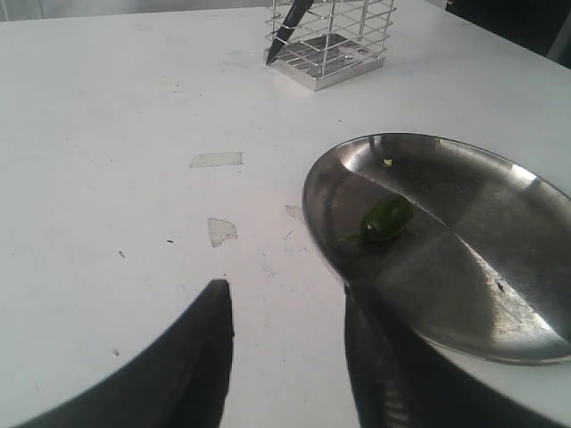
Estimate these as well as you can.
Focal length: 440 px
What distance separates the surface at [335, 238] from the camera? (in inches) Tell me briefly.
From the lens, the surface at [335, 238] is about 13.6 in away.

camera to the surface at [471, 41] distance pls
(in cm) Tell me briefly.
From the lens, the surface at [471, 41] is about 82.8 cm away.

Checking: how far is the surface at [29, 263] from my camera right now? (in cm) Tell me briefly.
In camera coordinates, the surface at [29, 263] has a depth of 28.9 cm.

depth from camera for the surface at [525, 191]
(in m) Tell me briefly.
The surface at [525, 191] is at a depth of 0.423 m.

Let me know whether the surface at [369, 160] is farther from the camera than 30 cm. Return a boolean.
true

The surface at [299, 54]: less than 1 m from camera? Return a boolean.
true

